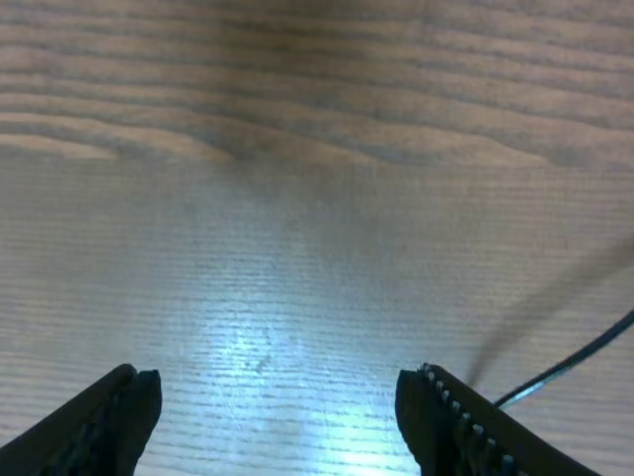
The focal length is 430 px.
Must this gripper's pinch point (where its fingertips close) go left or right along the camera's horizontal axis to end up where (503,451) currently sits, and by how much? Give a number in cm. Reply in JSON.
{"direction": "right", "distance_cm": 3.6}

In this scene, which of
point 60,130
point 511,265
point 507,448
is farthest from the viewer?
point 511,265

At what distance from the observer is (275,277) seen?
223 mm

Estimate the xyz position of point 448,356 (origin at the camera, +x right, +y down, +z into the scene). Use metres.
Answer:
(0.069, 0.063, 0.235)

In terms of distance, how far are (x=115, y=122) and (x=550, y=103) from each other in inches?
8.60

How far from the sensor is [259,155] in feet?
0.707

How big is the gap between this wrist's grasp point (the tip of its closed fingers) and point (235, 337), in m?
0.136

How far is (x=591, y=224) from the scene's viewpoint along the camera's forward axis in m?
0.233

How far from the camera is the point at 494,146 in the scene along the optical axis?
0.224 meters

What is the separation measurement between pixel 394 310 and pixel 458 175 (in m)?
0.077

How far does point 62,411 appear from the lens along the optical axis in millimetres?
67

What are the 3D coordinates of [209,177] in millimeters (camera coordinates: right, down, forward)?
(-55, -31, 215)

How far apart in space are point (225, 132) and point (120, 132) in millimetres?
53

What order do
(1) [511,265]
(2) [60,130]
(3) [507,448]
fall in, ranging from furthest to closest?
(1) [511,265]
(2) [60,130]
(3) [507,448]

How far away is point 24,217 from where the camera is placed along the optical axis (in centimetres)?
20.9

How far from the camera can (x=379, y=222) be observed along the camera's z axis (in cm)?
22.4

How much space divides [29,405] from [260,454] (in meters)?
0.130

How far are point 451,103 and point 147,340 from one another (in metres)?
0.198

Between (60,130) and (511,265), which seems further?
(511,265)

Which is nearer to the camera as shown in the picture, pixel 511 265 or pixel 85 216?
pixel 85 216

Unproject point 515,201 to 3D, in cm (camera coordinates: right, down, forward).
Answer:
(10.1, -1.9, 22.8)

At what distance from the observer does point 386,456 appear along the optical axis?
23.8 centimetres

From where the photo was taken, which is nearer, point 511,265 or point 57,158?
point 57,158

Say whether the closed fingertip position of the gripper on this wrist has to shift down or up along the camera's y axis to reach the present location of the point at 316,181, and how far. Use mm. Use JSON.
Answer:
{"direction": "up", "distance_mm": 62}

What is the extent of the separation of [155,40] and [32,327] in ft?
0.534

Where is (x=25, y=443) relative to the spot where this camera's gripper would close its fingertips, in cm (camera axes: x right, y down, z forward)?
(-3.2, -0.4, -3.7)

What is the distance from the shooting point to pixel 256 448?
232 mm
